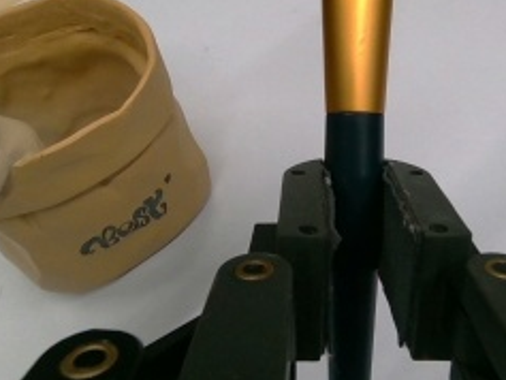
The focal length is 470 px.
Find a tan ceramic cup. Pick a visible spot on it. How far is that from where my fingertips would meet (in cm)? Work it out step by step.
Where the fingertips would meet: at (363, 209), depth: about 11.2 cm
Tan ceramic cup: at (60, 67), depth: about 17.1 cm
Ahead = object depth - fingertip depth = 17.1 - 11.2 = 5.9 cm
Right of the fingertips: about -10.7 cm
Down from the fingertips: about -5.2 cm
Total distance = sqrt(ahead^2 + right^2 + down^2) = sqrt(5.9^2 + (-10.7)^2 + (-5.2)^2) = 13.3 cm
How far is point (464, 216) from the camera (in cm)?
19.4
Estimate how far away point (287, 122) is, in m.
0.22
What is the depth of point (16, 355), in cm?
17.3
